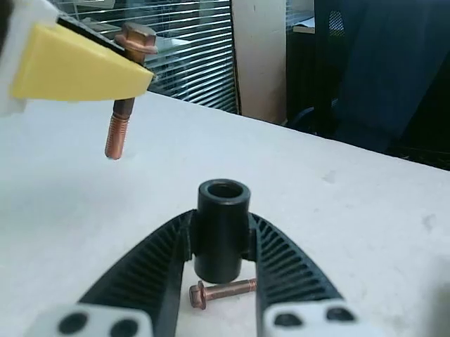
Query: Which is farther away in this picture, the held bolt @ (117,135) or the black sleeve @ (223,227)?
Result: held bolt
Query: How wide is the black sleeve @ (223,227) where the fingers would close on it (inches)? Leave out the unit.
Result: 0.8
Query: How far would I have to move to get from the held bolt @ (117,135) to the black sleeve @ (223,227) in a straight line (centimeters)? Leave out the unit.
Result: 9.0
